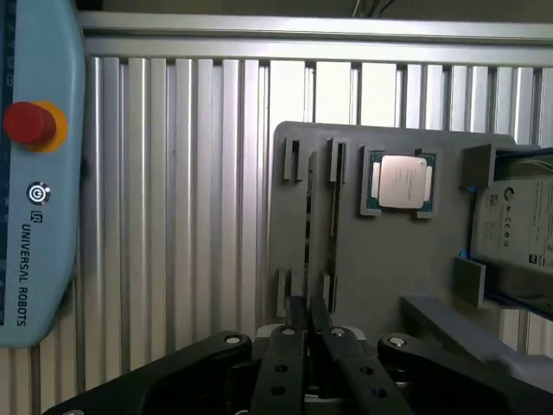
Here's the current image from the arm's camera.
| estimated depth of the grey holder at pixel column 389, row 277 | 292 mm |
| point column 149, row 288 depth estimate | 298 mm |
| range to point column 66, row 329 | 297 mm |
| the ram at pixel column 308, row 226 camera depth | 287 mm |
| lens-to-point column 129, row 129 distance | 295 mm |
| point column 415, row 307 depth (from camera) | 267 mm |
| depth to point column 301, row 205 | 288 mm |
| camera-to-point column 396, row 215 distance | 289 mm |
